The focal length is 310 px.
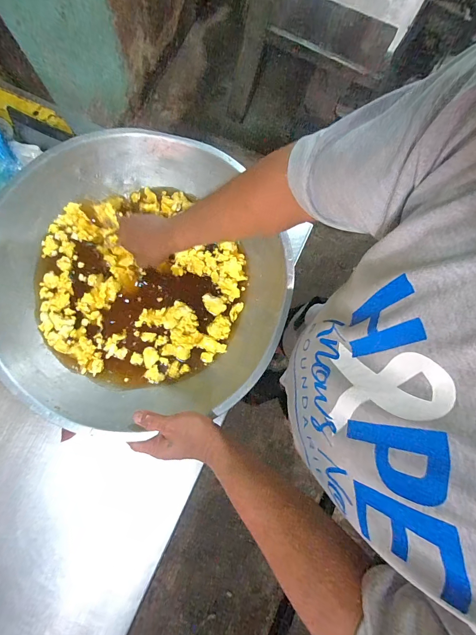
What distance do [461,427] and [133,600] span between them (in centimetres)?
59.3

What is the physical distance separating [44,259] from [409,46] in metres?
1.323

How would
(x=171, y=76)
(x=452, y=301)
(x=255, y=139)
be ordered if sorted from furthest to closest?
1. (x=255, y=139)
2. (x=171, y=76)
3. (x=452, y=301)

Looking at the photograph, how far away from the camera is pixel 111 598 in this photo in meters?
0.502

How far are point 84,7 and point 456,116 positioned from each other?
1.293 m

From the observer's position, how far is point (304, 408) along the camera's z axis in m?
0.400

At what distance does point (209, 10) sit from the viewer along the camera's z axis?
4.509ft

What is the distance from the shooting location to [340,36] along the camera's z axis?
3.684 ft

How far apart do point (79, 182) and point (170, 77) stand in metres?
1.226

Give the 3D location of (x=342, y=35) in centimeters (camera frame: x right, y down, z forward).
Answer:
(36.6, -100.3, 112.0)

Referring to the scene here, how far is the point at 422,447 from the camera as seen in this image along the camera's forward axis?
223 millimetres

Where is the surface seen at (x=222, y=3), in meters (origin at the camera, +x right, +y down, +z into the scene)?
(-0.077, -1.388, 1.357)

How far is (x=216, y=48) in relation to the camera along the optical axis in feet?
4.355

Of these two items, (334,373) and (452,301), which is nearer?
(452,301)

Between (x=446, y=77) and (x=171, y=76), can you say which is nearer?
(x=446, y=77)

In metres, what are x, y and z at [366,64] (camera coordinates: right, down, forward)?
(0.466, -0.928, 1.164)

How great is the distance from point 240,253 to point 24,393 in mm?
402

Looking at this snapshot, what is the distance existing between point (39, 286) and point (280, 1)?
4.174 feet

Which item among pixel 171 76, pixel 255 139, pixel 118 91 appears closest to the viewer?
pixel 118 91

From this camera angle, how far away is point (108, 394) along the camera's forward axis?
1.602 feet

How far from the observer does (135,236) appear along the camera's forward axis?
0.499 m

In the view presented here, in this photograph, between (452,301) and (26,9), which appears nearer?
(452,301)

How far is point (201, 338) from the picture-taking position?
0.535 metres
